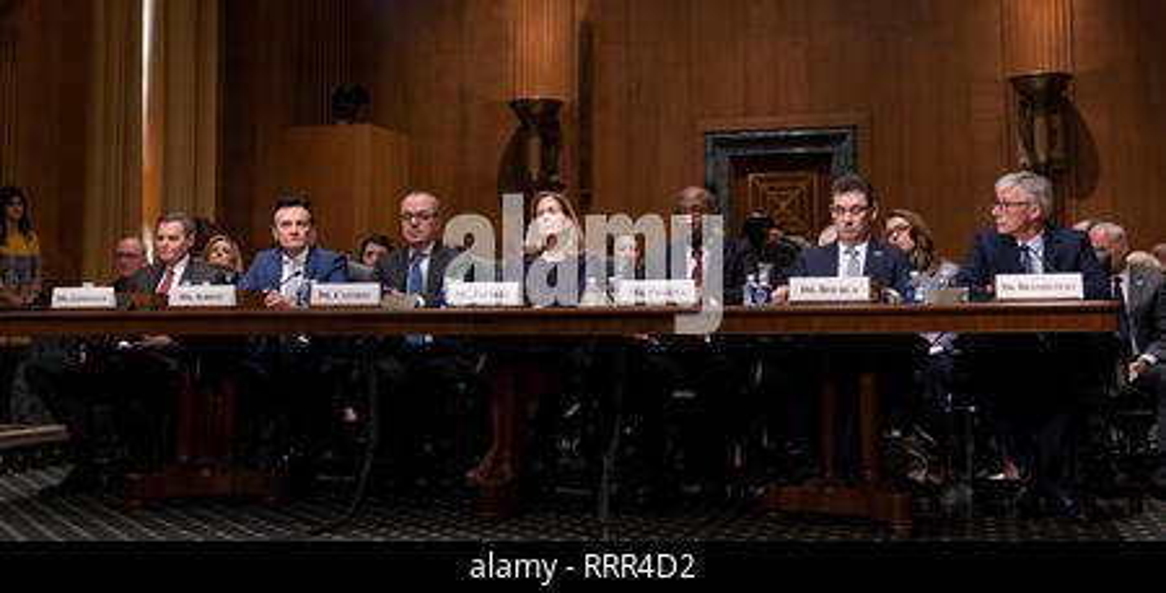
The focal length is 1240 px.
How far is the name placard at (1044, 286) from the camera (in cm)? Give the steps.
Edge pixels: (994, 287), (1083, 286)
Actual span ~ 25.9 cm
Span in the image = sqrt((1083 - 994)**2 + (287 - 286)**2) = 89 px
Distance from the camera = focal length * actual span / span in the image = 1240 * 25.9 / 89 = 360.9 cm
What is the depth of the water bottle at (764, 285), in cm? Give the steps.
Edge pixels: (767, 266), (765, 305)
Actual span ~ 12.4 cm
Span in the image = sqrt((767 - 765)**2 + (305 - 266)**2) = 39 px
Distance from the camera = focal length * actual span / span in the image = 1240 * 12.4 / 39 = 394.3 cm
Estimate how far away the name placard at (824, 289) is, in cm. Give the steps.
Edge pixels: (788, 289), (871, 289)
Actual span ~ 24.7 cm
Span in the image = 871 - 788 = 83 px
Distance from the camera = focal length * actual span / span in the image = 1240 * 24.7 / 83 = 369.0 cm
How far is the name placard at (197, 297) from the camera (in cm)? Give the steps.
Edge pixels: (167, 295), (236, 295)
Actual span ~ 22.7 cm
Span in the image = 236 - 167 = 69 px
Distance from the camera = focal length * actual span / span in the image = 1240 * 22.7 / 69 = 407.9 cm
